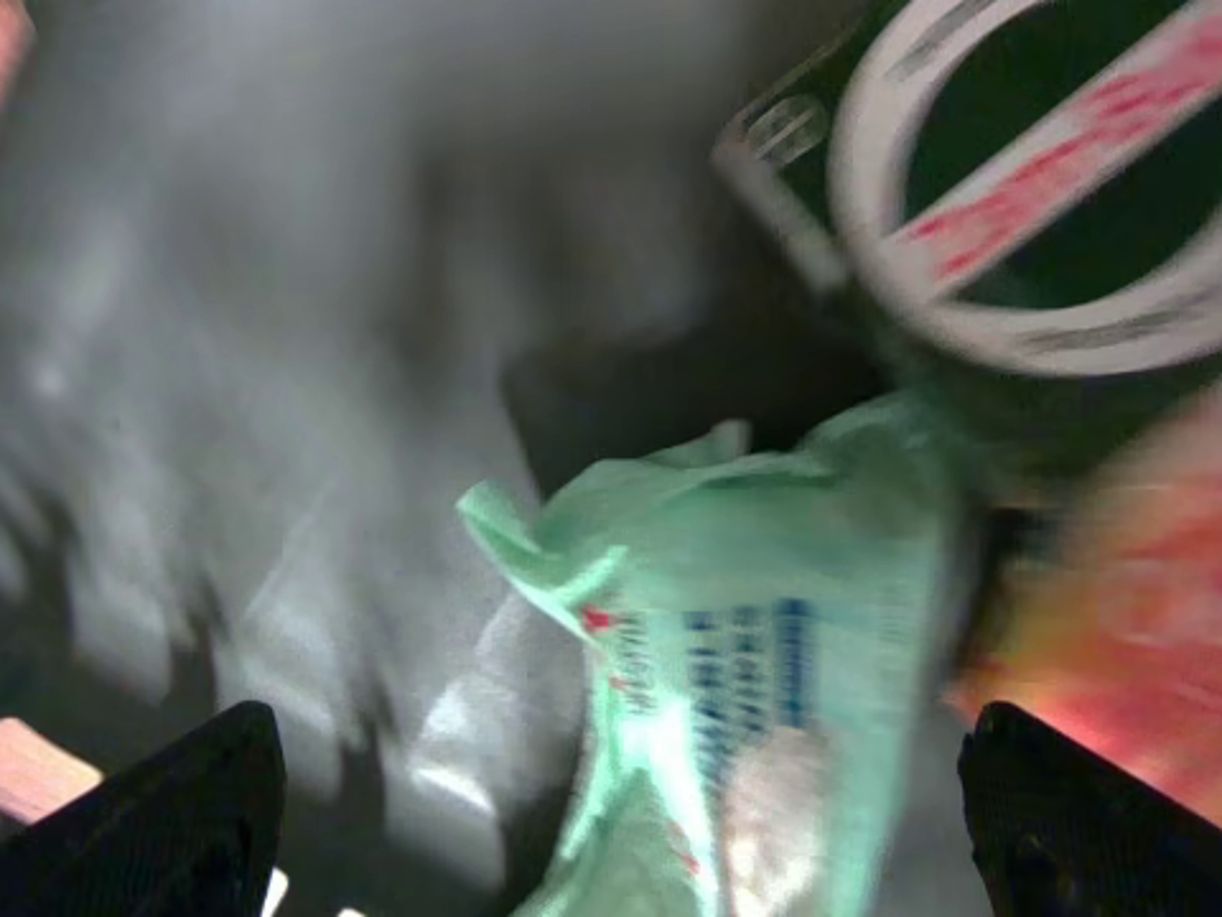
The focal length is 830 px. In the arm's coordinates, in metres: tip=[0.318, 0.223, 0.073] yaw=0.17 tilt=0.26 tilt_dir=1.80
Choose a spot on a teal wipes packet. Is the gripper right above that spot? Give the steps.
Teal wipes packet: at (742, 571)
Spot straight below the gripper: (610, 676)
Gap right in the picture: about 0.018 m
Gap up in the picture: about 0.015 m
Picture right, in the arm's axes = (cos(yaw), sin(yaw)) = (cos(0.17), sin(0.17)) = (0.986, 0.169)
Picture up, in the arm's axes = (-sin(yaw), cos(yaw)) = (-0.169, 0.986)
Move = gap right * picture right + gap up * picture up = 0.018 * (0.986, 0.169) + 0.015 * (-0.169, 0.986) = (0.015, 0.018) m
Target = tip + move = (0.318, 0.223) + (0.015, 0.018) = (0.333, 0.241) m
Length of the move = sqrt(0.015^2 + 0.018^2) = 0.023 m
Lined up (within 0.02 m)? 0.023 >= 0.02, so no
